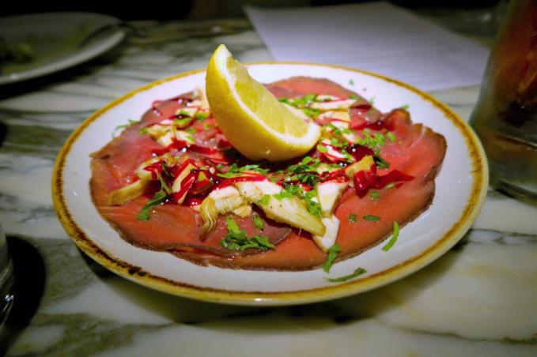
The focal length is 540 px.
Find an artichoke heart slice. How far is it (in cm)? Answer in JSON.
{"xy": [281, 206], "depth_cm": 27.0}
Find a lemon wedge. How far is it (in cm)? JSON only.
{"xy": [254, 113], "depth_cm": 29.7}
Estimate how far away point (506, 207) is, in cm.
31.4
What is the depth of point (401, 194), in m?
0.286
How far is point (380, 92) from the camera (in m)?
0.391
